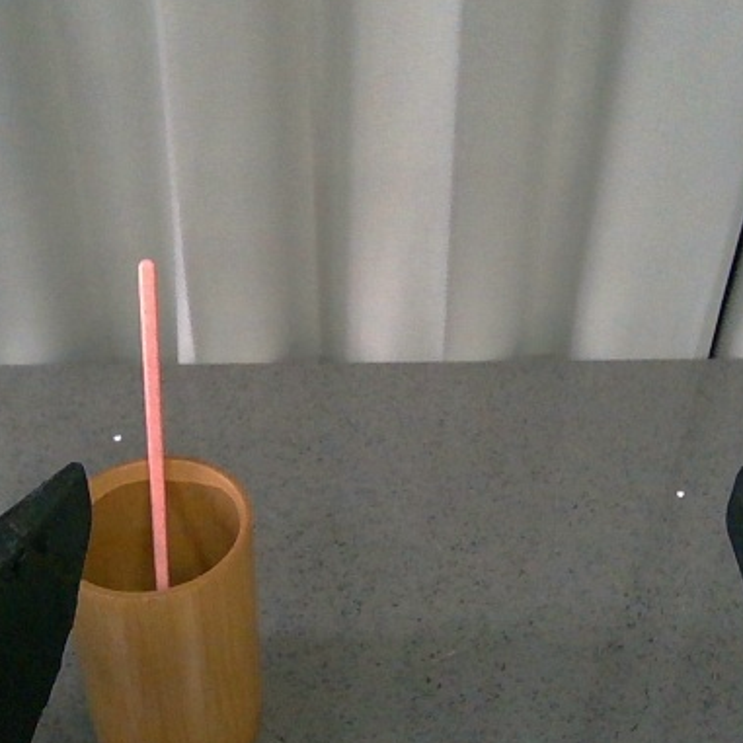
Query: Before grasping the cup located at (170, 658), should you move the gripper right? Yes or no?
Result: no
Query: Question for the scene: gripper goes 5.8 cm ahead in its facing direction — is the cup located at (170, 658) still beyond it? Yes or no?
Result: yes
